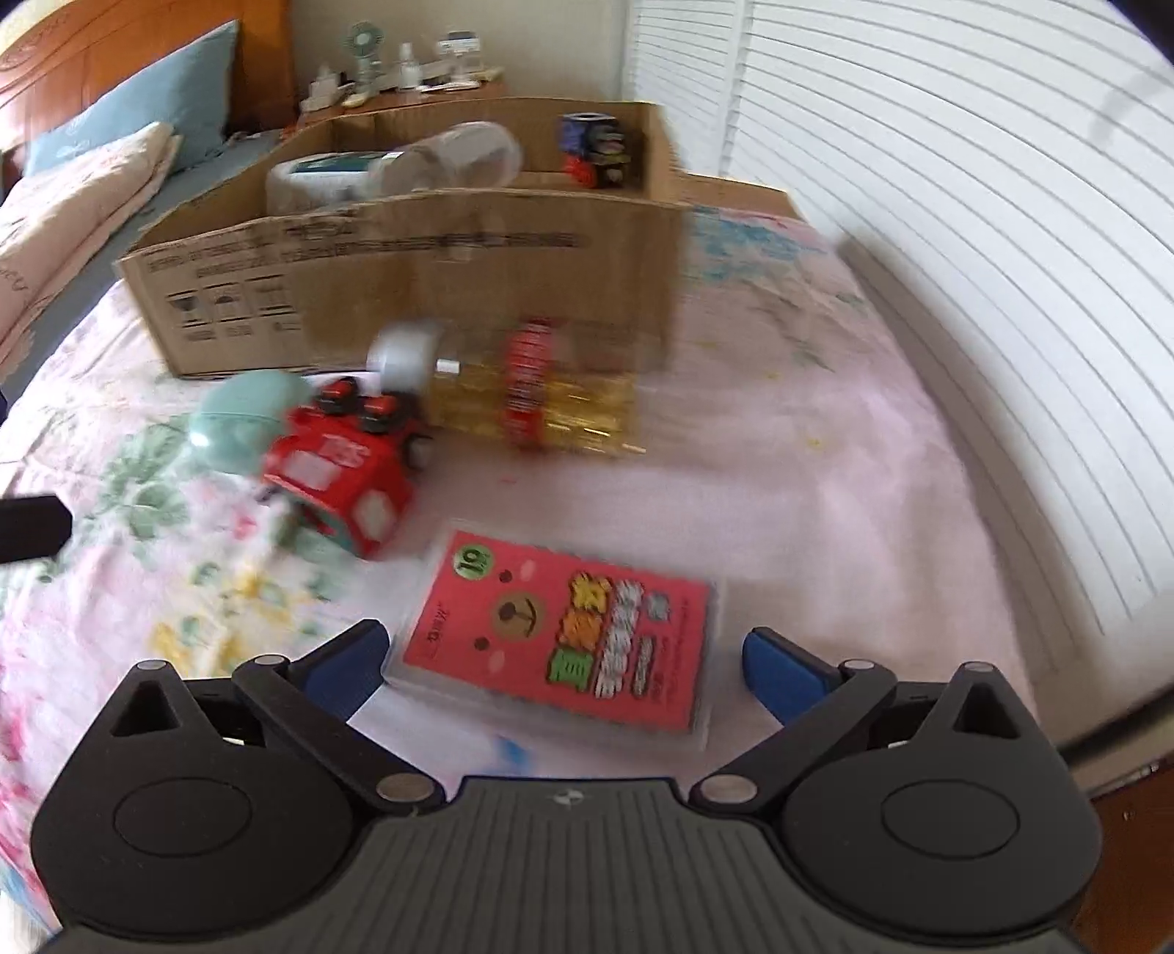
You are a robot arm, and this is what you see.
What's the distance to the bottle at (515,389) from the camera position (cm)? Looks like 16.9 cm.
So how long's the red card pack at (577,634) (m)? Approximately 0.082 m.
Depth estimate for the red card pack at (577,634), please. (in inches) About 6.0 in.
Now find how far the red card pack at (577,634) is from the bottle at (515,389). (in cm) 7.7 cm
